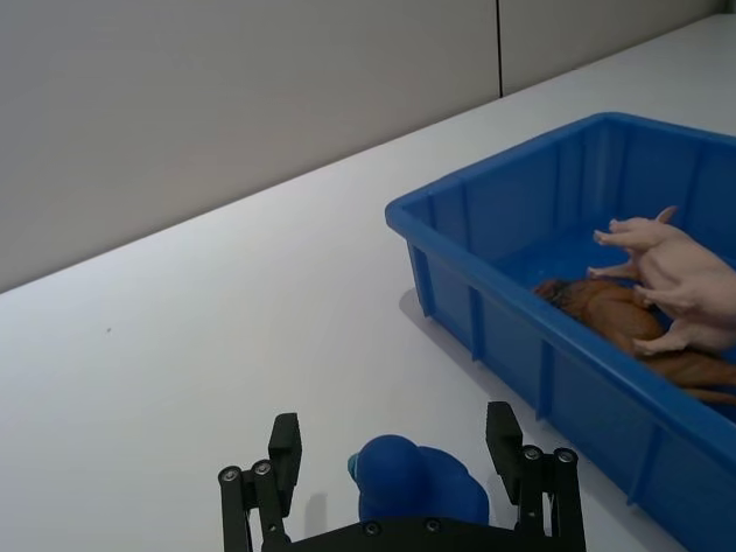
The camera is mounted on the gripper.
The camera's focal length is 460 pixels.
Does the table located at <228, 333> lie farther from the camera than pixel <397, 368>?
yes

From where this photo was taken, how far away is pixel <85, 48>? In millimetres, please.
358 mm

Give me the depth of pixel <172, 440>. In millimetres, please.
236 mm

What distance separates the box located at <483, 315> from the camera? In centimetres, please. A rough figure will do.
21 cm

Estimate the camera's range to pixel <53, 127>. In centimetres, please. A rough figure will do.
37 cm

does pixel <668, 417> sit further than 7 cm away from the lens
yes

